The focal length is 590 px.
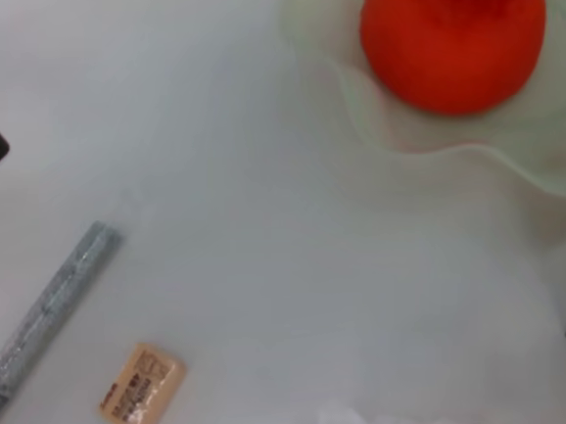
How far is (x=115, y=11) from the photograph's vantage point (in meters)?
0.343

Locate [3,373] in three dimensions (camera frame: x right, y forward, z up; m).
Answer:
(-0.114, 0.248, -0.066)

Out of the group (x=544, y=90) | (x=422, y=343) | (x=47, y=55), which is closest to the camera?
(x=422, y=343)

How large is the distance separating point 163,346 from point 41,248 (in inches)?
3.05

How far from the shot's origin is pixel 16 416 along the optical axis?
0.249 meters

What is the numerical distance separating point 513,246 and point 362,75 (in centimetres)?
11.0

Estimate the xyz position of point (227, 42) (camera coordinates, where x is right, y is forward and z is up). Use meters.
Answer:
(-0.030, 0.326, 0.093)

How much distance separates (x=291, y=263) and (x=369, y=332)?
46 millimetres

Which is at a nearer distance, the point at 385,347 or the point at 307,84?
the point at 385,347

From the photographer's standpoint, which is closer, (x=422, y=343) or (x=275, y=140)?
(x=422, y=343)

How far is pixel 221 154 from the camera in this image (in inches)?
11.64

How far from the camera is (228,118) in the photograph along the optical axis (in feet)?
0.999

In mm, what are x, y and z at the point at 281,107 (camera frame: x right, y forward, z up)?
(-1, 305, 54)

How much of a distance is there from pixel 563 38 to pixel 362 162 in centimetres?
12.3

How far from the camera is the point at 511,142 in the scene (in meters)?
0.282

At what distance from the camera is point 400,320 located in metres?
0.252

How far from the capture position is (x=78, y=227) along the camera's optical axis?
0.933 ft

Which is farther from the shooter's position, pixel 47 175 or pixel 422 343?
pixel 47 175

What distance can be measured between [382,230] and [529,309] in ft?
0.230

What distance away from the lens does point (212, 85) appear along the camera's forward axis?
314 mm

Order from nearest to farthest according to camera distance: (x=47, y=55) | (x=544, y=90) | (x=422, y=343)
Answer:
(x=422, y=343)
(x=544, y=90)
(x=47, y=55)

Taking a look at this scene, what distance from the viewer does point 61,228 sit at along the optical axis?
0.285 m

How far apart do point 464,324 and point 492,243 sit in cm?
4.0
